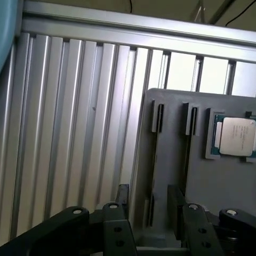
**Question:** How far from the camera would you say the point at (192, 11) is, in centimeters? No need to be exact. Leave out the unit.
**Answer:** 105

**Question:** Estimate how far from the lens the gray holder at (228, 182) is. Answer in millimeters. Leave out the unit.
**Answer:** 246

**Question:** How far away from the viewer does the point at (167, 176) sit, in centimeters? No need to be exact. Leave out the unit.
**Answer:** 25

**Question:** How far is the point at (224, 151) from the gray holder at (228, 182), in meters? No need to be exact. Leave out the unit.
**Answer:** 0.04

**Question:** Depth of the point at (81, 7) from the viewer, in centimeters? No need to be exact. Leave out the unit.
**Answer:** 25

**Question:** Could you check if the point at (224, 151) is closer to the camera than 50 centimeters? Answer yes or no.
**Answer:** yes

